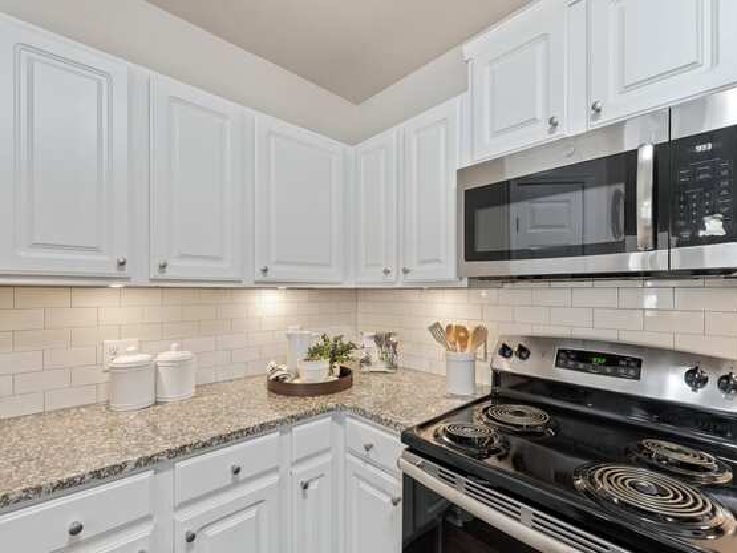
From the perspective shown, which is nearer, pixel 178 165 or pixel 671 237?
pixel 671 237

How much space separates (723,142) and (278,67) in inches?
82.6

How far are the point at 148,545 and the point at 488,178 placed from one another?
65.1 inches

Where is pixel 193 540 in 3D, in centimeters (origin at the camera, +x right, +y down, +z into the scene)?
(-57, 86, 121)

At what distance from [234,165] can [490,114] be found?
3.60ft

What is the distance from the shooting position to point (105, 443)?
119cm

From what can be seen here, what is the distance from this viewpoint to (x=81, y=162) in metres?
1.25

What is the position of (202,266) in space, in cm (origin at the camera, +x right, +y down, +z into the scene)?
(-69, -4, 154)

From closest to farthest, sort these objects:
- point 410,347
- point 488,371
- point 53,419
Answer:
point 53,419
point 488,371
point 410,347

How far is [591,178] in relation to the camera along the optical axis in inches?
44.2

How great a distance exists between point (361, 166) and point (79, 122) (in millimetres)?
1248

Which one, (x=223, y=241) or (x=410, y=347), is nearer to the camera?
(x=223, y=241)

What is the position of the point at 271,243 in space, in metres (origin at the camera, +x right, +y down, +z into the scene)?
(-0.46, -0.16, 1.76)

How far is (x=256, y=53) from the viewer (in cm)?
206

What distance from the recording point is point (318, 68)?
2.18 m

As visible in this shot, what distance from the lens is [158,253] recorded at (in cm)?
142

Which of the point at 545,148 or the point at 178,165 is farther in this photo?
the point at 178,165

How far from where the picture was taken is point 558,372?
1.46 metres

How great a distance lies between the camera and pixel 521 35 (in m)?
1.33

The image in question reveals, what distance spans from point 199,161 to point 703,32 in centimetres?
168

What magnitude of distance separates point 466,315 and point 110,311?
5.36ft

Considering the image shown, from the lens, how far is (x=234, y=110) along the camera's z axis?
1.64 meters

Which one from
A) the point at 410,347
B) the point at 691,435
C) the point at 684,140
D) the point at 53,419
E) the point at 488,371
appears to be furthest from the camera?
the point at 410,347
